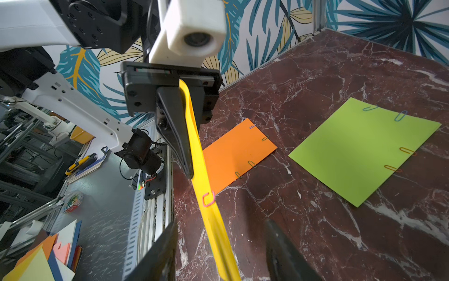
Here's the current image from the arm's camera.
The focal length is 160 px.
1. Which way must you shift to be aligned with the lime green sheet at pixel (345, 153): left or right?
right
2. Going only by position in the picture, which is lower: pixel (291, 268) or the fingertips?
pixel (291, 268)
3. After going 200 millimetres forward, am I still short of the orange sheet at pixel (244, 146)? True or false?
true
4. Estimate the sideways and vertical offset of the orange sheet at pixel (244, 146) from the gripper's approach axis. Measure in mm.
right: 62 millimetres, then down: 129 millimetres
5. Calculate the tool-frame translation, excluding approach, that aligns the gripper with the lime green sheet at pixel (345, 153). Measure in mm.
right: 254 millimetres, then down: 83 millimetres
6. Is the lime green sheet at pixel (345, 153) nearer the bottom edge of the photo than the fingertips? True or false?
false
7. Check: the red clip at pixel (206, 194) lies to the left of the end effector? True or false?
true
